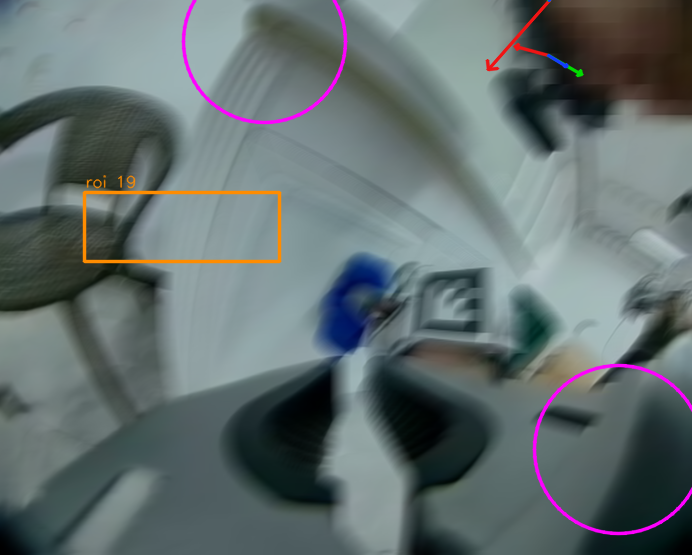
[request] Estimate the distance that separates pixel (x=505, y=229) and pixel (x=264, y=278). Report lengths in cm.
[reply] Around 48.2 centimeters
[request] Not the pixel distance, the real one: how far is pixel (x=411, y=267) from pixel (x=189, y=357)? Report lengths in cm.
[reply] Around 39.7 centimeters
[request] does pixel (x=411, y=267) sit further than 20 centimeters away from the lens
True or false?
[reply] True
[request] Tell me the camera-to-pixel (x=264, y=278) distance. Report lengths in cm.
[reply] Around 23.6 centimeters
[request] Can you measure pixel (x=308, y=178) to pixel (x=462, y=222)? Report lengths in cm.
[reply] Around 27.4 centimeters
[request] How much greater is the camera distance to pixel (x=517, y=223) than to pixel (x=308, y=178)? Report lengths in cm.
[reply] Around 15.2 centimeters
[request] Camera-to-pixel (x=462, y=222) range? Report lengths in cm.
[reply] Around 30.2 centimeters
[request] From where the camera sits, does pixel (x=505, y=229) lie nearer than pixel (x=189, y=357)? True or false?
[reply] False
